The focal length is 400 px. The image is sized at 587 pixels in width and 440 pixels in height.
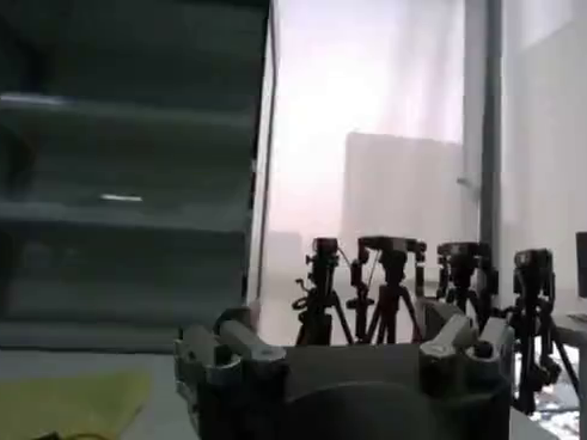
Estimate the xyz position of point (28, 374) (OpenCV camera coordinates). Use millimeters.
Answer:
(-399, 234, 629)

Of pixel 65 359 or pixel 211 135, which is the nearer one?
pixel 65 359

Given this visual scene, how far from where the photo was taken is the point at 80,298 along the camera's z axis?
1.554m

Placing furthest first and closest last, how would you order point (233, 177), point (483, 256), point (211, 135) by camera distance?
point (233, 177) → point (211, 135) → point (483, 256)

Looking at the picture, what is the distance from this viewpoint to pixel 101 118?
131.6 centimetres

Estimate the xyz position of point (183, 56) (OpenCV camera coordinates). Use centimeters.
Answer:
(-45.1, -67.5, 169.8)

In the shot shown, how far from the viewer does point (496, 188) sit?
1.825 meters

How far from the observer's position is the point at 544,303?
1272 millimetres

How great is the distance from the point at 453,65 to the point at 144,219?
63.74 inches

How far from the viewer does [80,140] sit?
5.254 feet

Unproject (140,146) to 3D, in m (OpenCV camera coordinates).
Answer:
(-0.603, -0.291, 1.639)

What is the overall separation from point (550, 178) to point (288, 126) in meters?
1.327

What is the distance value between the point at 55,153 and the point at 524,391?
6.475 feet

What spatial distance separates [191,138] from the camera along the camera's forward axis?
1479mm

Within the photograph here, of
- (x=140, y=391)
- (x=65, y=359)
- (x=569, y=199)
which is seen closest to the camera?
(x=140, y=391)

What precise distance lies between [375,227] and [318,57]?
84.1 cm

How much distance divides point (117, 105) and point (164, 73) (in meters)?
0.487

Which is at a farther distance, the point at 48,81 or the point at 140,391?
the point at 48,81

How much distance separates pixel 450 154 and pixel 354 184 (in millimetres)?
509

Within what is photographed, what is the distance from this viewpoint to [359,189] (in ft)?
6.002

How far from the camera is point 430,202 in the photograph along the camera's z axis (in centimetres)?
185.4

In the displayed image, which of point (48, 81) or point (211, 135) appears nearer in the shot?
point (211, 135)

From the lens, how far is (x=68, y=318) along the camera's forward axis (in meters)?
1.417
